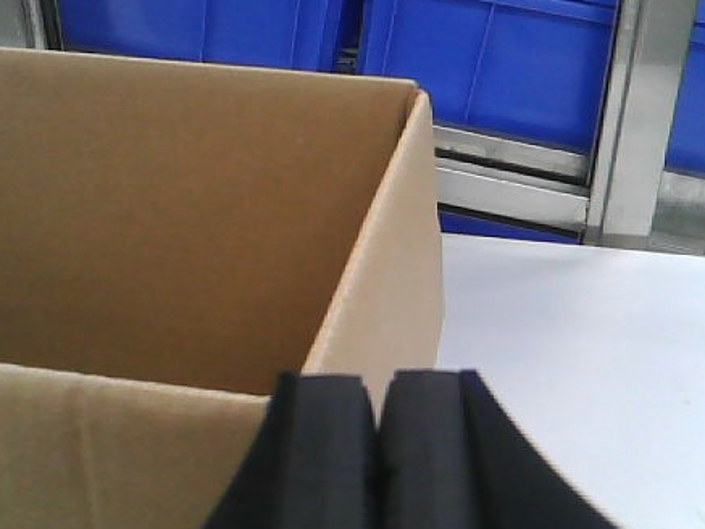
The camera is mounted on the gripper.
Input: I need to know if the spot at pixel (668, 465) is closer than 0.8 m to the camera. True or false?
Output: True.
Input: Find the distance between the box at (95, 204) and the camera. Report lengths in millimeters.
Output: 486 mm.
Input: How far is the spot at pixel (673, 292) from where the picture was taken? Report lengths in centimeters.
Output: 74.4 cm.
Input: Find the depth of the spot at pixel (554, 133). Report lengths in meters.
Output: 0.852 m.
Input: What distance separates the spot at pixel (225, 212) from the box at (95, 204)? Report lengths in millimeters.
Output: 81 mm.
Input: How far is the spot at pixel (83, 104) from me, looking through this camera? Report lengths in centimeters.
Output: 45.7 cm.
